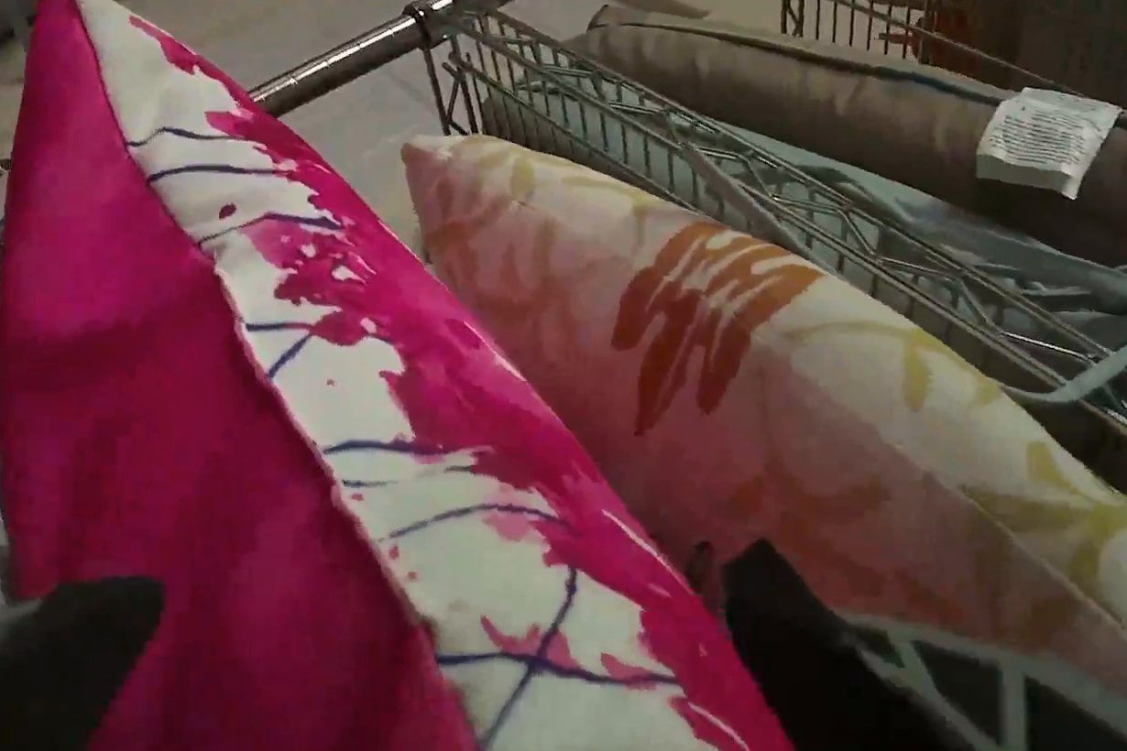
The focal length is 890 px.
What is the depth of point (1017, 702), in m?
0.071
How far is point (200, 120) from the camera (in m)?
0.284
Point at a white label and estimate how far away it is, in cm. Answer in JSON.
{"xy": [1044, 140], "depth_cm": 39.7}
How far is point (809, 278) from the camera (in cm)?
24.7
